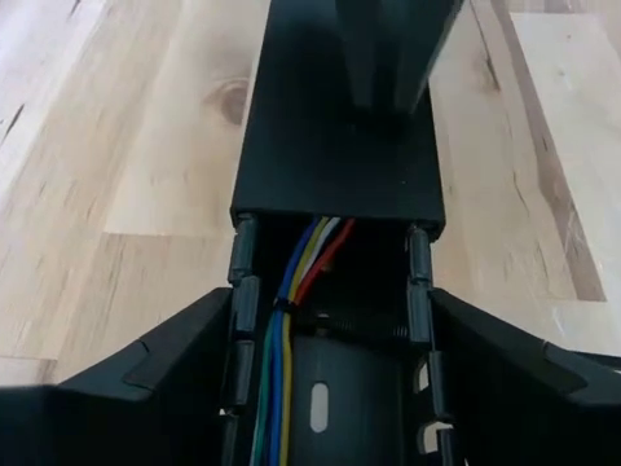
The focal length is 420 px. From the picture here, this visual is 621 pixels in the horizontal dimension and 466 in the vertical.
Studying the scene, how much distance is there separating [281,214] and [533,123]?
13.3 cm

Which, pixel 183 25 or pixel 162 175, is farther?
pixel 183 25

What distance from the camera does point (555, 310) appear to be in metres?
0.136

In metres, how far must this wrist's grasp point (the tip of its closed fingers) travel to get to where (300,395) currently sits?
0.029

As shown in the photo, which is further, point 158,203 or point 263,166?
point 158,203

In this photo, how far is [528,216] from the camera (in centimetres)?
15.5

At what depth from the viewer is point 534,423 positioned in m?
0.066

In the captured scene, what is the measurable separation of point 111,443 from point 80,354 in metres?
0.094

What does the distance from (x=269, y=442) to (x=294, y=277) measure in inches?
1.59

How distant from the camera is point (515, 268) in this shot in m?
0.143

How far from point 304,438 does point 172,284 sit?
0.209 feet

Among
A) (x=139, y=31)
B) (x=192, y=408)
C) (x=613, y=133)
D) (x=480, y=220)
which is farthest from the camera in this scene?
(x=139, y=31)

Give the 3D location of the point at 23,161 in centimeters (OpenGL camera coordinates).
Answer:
(-11.6, 2.9, -16.4)

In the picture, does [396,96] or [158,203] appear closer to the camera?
[396,96]

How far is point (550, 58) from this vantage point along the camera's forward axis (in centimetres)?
20.3

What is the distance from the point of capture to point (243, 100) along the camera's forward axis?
18.4cm

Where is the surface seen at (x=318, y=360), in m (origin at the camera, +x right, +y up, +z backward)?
(0.002, -0.037, -0.122)

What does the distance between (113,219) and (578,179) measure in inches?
6.97

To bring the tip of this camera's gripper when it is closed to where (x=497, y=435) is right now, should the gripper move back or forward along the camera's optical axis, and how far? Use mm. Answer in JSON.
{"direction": "back", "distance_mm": 35}

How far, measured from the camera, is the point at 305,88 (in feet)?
0.420

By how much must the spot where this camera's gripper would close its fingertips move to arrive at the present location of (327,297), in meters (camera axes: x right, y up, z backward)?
(-0.001, 0.001, -0.018)

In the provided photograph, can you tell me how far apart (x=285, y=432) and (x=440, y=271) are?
7.2 cm

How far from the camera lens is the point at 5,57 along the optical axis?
198 millimetres

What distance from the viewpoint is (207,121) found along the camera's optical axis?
6.98 inches

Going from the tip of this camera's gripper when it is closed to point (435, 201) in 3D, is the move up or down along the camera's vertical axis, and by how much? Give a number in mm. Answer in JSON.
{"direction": "up", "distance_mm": 28}

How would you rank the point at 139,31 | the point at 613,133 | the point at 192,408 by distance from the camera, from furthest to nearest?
the point at 139,31
the point at 613,133
the point at 192,408

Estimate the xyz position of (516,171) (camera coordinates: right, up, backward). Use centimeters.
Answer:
(8.0, 2.4, -16.6)
